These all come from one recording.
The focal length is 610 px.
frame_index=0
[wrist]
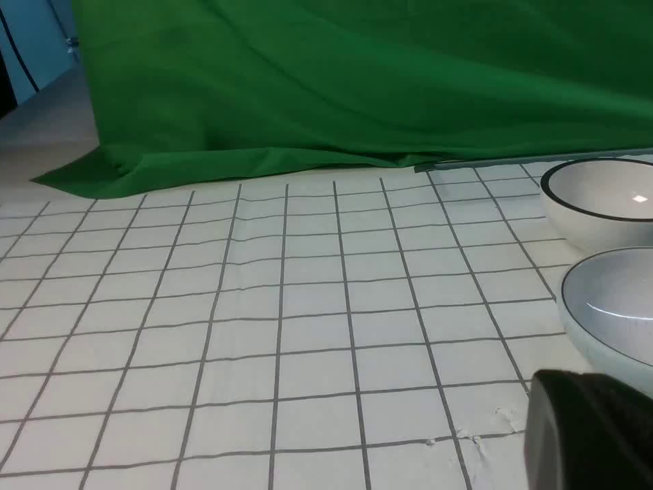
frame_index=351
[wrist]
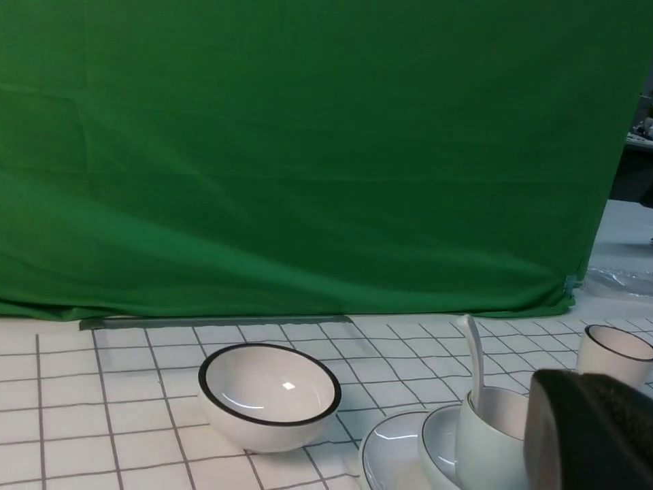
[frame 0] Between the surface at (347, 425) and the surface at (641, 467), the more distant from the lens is the surface at (347, 425).
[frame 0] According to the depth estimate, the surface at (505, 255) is 47 cm from the camera.
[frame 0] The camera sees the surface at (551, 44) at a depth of 61 cm.
